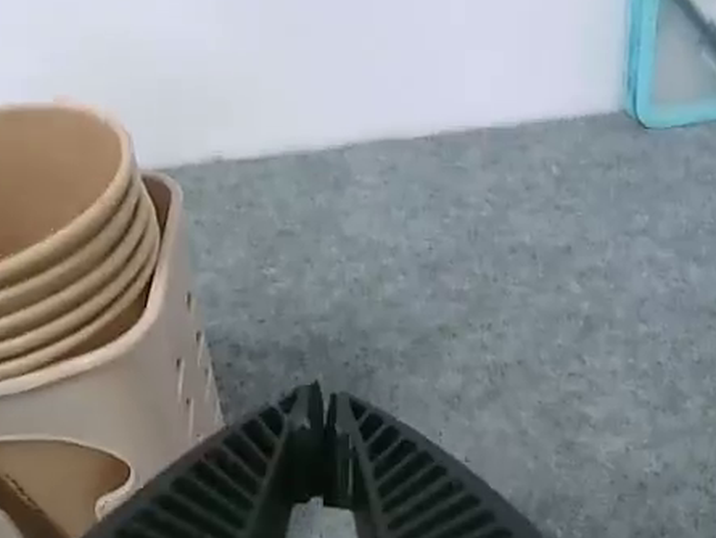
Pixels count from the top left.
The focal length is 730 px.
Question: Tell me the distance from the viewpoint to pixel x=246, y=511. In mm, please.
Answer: 97 millimeters

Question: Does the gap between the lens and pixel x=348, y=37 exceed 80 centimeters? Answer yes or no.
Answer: no

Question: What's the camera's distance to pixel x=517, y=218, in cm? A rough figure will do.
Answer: 44 centimeters

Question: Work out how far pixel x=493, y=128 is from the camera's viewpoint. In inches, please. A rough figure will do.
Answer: 20 inches

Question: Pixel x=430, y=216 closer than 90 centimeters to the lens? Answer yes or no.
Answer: yes

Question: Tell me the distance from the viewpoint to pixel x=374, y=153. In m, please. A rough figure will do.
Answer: 0.50 meters

